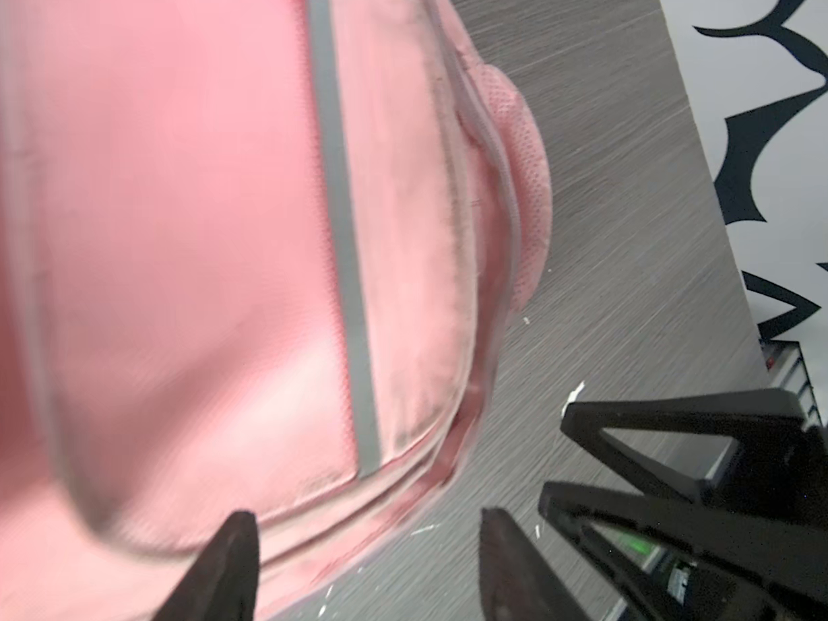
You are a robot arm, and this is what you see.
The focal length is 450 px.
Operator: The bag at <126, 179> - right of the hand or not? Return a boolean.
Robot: false
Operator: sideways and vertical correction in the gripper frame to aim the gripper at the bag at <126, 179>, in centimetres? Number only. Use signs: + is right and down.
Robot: -6.2, -5.7
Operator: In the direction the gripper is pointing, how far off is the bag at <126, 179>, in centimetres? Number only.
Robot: 6.0
